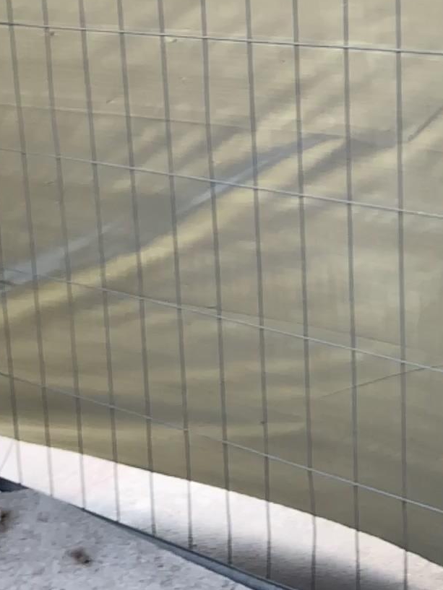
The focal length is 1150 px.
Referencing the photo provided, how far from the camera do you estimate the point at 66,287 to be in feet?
10.3

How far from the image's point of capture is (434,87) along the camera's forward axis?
2356 mm

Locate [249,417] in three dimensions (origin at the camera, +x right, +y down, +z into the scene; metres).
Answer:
(0.07, 0.31, 3.02)

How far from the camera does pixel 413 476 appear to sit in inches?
111

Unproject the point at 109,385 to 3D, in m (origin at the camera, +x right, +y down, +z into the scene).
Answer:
(-0.30, 0.24, 3.17)

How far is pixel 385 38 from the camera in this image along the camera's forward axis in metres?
2.37

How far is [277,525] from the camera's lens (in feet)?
9.86

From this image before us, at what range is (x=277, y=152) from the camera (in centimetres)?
268

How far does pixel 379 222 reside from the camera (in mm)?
2625

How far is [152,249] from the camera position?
9.74 feet

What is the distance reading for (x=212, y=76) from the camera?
8.82 ft
